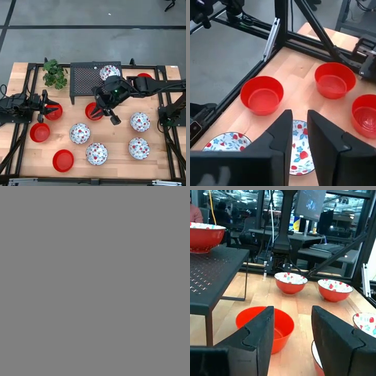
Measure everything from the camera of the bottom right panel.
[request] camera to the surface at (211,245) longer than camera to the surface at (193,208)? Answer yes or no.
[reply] No.
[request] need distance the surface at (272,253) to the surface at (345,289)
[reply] Around 324 millimetres.
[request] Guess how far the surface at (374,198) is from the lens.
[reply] The depth is 687 millimetres.
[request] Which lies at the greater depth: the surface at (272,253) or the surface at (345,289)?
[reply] That would be the surface at (272,253).
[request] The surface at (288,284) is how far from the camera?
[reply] That's 552 millimetres.
